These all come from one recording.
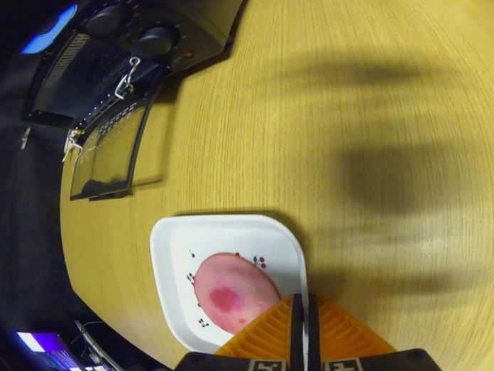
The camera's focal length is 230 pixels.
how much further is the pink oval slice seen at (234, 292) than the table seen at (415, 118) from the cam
My estimate is 43 mm.
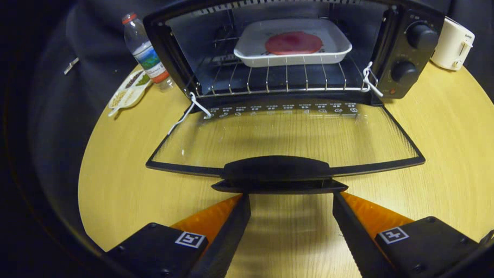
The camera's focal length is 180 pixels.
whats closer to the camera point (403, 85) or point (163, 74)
Point (403, 85), I think.
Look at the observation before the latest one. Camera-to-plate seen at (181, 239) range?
It's about 217 mm away.
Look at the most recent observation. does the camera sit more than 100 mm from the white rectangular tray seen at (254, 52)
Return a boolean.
True
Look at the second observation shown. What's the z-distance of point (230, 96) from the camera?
About 232 mm.
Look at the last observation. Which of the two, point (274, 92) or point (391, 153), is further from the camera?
That would be point (274, 92).
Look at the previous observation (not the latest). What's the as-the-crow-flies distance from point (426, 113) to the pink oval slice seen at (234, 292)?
Just about 220 mm.
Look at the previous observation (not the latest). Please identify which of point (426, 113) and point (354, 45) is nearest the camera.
Point (426, 113) is closer.
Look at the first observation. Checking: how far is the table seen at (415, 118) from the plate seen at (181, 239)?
Straight line: 237 mm.
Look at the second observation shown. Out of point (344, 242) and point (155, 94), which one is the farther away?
Point (155, 94) is further away.
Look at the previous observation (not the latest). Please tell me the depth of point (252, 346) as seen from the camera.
80 mm.
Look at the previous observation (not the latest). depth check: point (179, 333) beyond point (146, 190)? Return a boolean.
False
